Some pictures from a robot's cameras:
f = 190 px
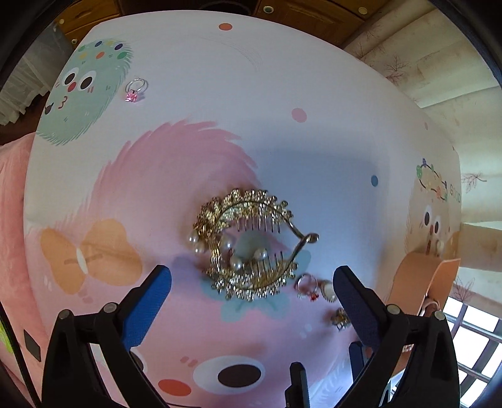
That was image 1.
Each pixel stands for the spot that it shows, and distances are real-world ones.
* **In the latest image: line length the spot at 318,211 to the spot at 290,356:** 14 cm.
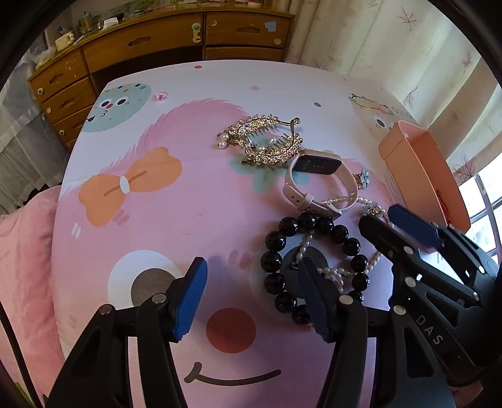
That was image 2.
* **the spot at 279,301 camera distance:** 12 cm.
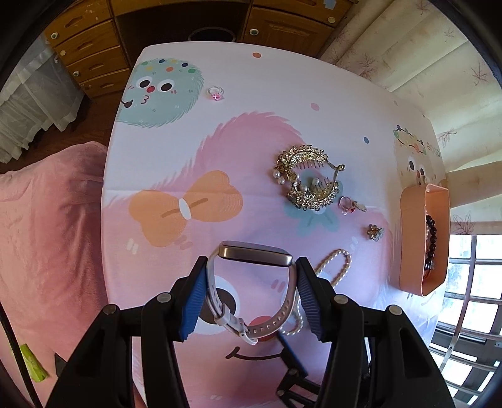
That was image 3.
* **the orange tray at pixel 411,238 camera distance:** 21 cm.
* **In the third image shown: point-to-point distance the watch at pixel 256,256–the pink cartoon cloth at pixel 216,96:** 18 cm.
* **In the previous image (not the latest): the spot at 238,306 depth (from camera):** 12 cm.
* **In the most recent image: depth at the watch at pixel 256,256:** 11 cm.
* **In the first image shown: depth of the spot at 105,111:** 10 cm.
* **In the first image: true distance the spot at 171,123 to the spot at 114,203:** 7 cm.
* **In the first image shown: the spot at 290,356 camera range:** 14 cm.
